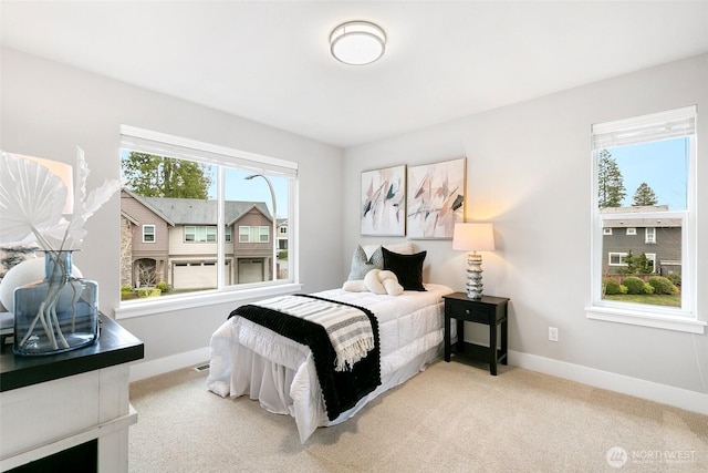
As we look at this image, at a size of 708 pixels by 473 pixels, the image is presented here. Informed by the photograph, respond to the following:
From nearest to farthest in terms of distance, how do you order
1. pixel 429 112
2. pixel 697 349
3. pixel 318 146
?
pixel 697 349 < pixel 429 112 < pixel 318 146

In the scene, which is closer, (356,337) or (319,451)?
(319,451)

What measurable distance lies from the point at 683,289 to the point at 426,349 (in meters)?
1.95

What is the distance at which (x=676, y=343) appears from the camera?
90.9 inches

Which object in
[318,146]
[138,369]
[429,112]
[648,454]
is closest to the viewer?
[648,454]

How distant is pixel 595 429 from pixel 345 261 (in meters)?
3.11

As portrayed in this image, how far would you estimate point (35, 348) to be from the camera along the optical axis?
796mm

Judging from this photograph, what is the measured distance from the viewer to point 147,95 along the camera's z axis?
277cm

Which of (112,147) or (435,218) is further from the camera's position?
(435,218)

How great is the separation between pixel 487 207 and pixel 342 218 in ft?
6.58

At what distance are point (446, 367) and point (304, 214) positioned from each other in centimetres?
236

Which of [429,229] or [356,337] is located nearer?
[356,337]

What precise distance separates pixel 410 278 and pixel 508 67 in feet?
6.53

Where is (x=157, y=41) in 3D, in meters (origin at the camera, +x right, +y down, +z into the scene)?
(-1.27, -1.26, 2.09)

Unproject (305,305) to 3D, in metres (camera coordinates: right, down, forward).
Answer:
(-0.37, 0.52, 2.46)

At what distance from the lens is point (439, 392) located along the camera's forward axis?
98.6 inches

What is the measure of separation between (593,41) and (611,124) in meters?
0.82

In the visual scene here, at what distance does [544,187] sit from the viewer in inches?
114

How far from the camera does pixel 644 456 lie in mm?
1785

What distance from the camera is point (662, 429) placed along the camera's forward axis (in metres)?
2.02

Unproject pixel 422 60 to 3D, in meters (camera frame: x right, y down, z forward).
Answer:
(0.48, -1.25, 2.29)

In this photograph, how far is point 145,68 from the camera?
241 cm

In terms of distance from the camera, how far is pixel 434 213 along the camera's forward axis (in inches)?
141
